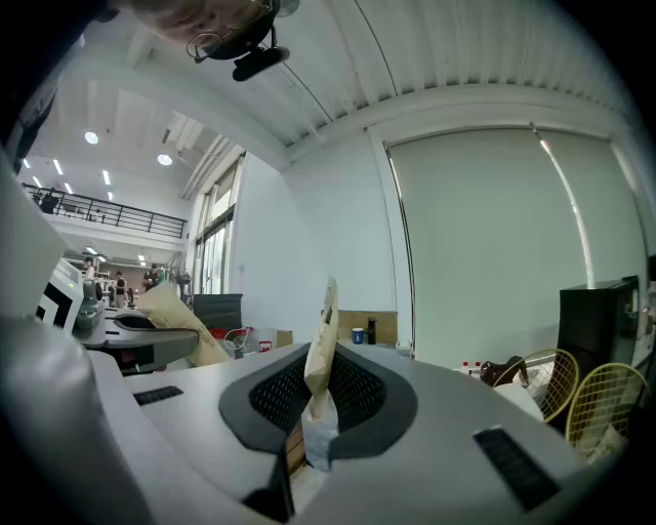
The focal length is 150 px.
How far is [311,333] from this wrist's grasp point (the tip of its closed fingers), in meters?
1.375

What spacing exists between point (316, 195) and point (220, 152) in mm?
4083

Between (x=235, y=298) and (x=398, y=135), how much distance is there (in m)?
2.356

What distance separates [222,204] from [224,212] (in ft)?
2.319

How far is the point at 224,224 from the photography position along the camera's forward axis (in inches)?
117.67

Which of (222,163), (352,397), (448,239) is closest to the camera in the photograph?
(352,397)

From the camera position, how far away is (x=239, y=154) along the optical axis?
3.321m

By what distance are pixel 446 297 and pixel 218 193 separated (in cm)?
547.1

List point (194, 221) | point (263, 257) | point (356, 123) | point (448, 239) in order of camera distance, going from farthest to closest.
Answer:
point (194, 221), point (263, 257), point (356, 123), point (448, 239)

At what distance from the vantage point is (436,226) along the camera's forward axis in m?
1.011

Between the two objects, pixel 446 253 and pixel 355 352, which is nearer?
pixel 355 352

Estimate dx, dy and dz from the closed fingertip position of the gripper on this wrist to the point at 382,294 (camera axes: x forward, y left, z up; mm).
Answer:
(959, -402, -166)

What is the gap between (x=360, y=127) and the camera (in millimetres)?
1295

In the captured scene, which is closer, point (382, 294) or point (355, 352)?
point (355, 352)

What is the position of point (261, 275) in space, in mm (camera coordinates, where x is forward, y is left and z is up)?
(1794, 804, -133)

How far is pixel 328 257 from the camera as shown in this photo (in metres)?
1.333

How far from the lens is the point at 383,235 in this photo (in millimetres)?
1110

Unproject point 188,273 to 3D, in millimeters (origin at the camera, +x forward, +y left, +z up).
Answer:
(4117, 4664, -296)

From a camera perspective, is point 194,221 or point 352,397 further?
point 194,221

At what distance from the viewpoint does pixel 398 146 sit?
1203 millimetres

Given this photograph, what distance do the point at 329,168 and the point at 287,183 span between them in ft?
1.979

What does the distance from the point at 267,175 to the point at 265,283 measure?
1.580m

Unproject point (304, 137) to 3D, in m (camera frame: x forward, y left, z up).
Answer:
(1.572, 0.281, 1.549)

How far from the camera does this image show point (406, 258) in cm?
100.5

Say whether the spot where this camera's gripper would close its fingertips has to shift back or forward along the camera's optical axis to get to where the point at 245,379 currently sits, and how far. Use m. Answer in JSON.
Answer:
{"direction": "back", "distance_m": 0.052}

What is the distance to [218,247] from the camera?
3.033 metres

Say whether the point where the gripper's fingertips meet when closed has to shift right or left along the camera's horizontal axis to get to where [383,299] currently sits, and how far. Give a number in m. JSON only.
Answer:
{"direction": "right", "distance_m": 0.408}
